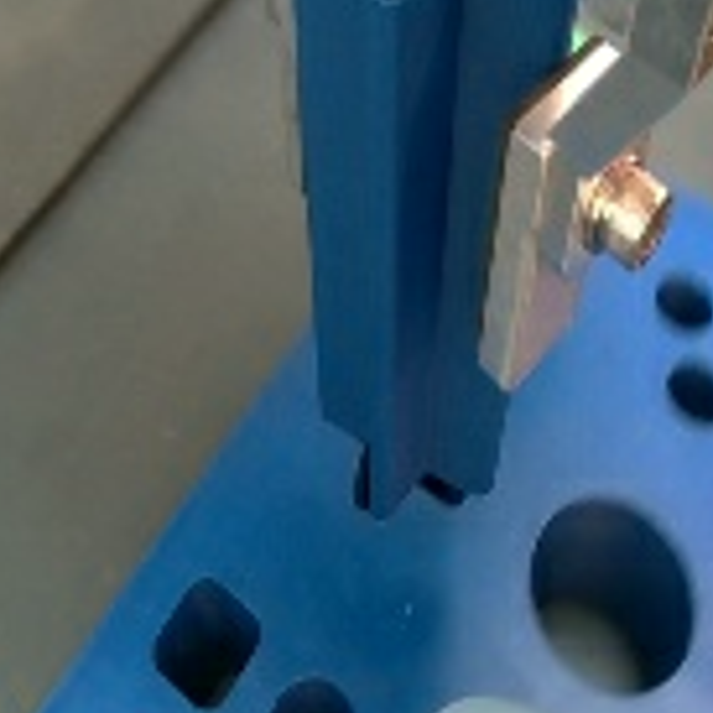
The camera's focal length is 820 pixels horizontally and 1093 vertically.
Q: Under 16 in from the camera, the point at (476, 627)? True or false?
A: True.
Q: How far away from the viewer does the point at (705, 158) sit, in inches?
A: 14.1 in.
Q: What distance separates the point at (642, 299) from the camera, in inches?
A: 10.1 in.
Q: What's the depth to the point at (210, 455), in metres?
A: 0.290 m.
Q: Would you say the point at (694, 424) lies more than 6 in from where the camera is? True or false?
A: True.
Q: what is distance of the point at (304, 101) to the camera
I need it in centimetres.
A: 14.4 cm.
